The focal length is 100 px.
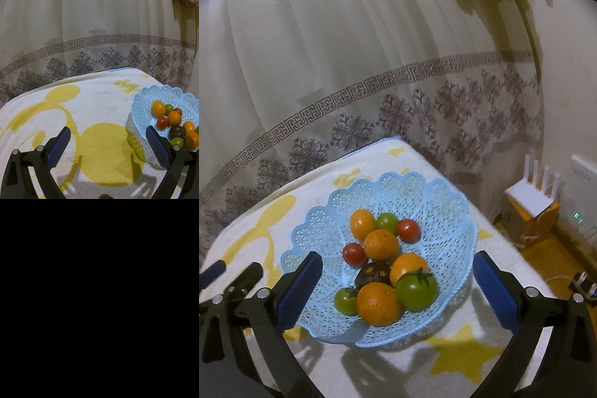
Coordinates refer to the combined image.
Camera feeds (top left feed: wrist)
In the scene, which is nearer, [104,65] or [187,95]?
[187,95]

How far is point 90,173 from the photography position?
0.149 metres

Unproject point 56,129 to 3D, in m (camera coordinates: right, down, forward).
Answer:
(-0.116, 0.079, 0.243)

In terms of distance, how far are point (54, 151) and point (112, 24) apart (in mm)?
549

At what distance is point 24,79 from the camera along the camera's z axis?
17.16 inches

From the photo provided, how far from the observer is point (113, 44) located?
1.552 ft

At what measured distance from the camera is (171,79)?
28.54 inches

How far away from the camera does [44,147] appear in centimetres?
6.7

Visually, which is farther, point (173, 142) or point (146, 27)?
point (146, 27)

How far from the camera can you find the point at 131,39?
18.40 inches

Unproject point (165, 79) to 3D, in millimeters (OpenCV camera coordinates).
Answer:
(439, -135, 554)

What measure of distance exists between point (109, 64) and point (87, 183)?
21.52 inches

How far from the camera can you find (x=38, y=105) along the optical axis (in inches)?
12.81

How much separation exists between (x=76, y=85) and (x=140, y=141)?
0.331m

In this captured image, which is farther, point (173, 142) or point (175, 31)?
point (175, 31)

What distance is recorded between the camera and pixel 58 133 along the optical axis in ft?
0.766

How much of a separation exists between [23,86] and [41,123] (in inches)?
14.05
